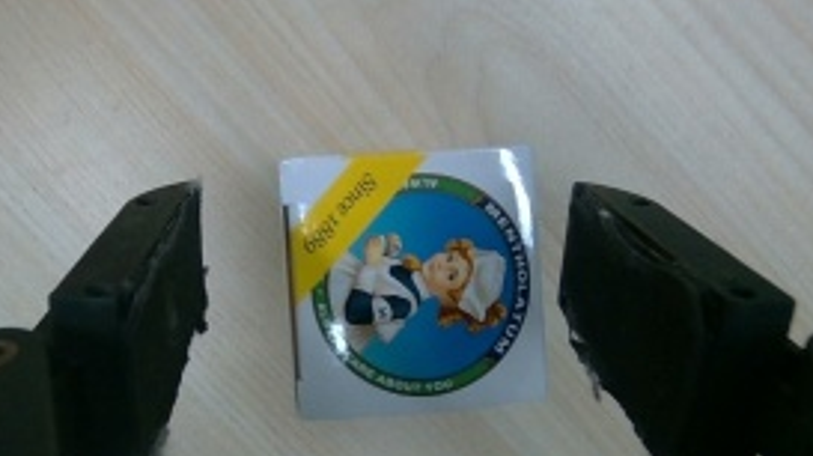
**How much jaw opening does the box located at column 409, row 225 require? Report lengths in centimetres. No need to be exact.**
6 centimetres

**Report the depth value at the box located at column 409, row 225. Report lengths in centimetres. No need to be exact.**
17 centimetres

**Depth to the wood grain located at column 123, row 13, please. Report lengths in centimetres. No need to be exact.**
17 centimetres

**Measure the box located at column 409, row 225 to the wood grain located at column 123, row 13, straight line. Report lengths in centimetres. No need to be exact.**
9 centimetres

